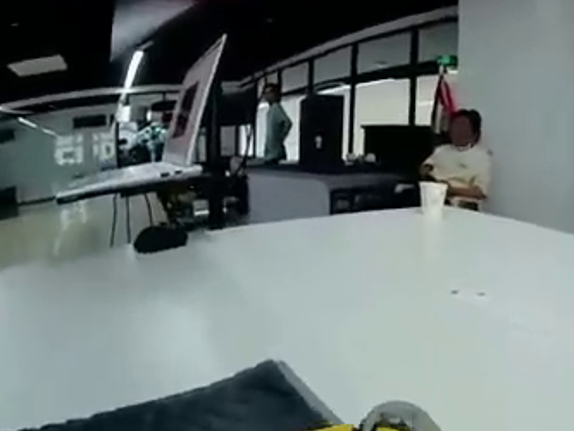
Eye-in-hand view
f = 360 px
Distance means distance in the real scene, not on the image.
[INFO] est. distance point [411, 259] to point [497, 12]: 2.75 m
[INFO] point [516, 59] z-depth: 2.15 m
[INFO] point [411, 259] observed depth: 0.53 m
